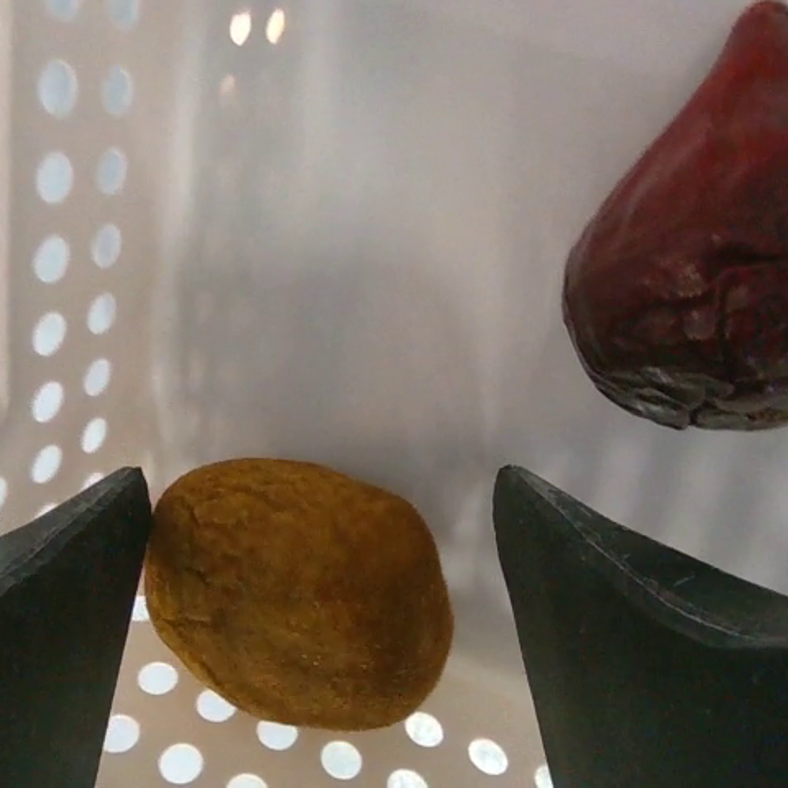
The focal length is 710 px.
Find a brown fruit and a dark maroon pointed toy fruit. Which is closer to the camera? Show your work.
Brown fruit: pixel (294, 590), depth ≈ 13.3 cm
Dark maroon pointed toy fruit: pixel (778, 271), depth ≈ 8.2 cm
Compare the depths: 8.2 < 13.3
Closer: dark maroon pointed toy fruit
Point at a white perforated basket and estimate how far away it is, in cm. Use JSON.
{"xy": [304, 176], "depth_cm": 14.4}
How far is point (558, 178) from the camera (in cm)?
12.9
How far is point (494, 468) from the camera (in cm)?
15.3
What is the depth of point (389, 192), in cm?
14.0
